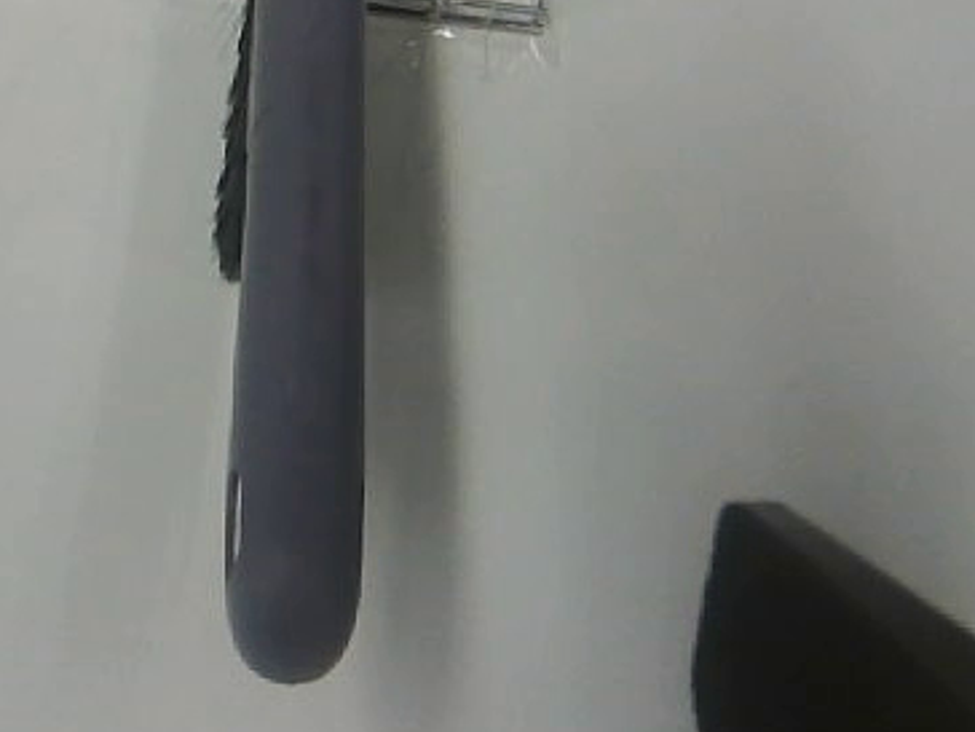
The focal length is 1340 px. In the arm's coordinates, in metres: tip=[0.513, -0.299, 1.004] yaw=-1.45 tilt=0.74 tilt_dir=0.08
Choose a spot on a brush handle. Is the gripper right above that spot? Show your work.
Brush handle: at (295, 486)
Going straight down, the gripper lands at: (225, 725)
Offset right in the image ≈ 0.010 m
Offset up in the image ≈ 0.037 m
Image right, in the arm's axes = (cos(yaw), sin(yaw)) = (cos(-1.45), sin(-1.45)) = (0.121, -0.993)
Image up, in the arm's axes = (-sin(yaw), cos(yaw)) = (0.993, 0.121)
Move = offset right × image right + offset up × image up = 0.010 × (0.121, -0.993) + 0.037 × (0.993, 0.121) = (0.038, -0.005) m
Goal = tip + move = (0.513, -0.299) + (0.038, -0.005) = (0.551, -0.304) m
Length of the move = √(0.038² + (-0.005)²) = 0.038 m
Lined up (within 0.02 m)? 0.038 ≥ 0.02, so no
